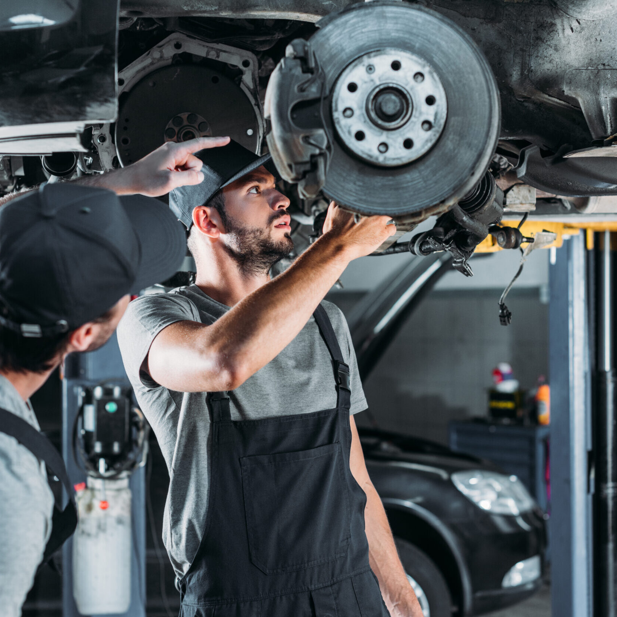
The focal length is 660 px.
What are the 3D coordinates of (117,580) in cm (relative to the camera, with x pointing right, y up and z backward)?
(-75, -106, -258)

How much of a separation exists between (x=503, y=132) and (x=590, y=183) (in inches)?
10.6

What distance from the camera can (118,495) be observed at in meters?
2.58

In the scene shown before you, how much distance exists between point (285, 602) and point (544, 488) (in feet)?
12.1

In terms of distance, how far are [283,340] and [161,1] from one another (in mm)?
745

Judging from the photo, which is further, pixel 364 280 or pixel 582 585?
pixel 364 280

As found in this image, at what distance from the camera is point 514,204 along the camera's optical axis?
6.05 feet

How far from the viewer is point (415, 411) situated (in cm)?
758

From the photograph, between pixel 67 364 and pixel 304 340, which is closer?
pixel 304 340

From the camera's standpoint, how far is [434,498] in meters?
2.96

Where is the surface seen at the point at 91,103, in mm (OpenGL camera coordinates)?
(-373, 353, -1131)

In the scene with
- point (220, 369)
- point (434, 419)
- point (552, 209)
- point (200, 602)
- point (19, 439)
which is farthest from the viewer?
point (434, 419)

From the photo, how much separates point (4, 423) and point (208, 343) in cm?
34

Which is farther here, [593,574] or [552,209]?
[593,574]

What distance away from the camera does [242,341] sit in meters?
1.02

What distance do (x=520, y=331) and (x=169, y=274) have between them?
20.4 feet

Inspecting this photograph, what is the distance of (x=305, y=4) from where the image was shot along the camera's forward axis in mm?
1277

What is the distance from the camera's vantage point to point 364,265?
812 cm

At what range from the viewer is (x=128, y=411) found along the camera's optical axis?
8.25ft

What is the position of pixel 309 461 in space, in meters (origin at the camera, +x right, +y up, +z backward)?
(0.00, -0.30, -1.30)

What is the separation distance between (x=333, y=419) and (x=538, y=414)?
387cm

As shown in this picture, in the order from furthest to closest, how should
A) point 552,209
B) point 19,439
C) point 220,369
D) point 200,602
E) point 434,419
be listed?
point 434,419
point 552,209
point 200,602
point 220,369
point 19,439

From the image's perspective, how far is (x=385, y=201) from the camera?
3.16 feet
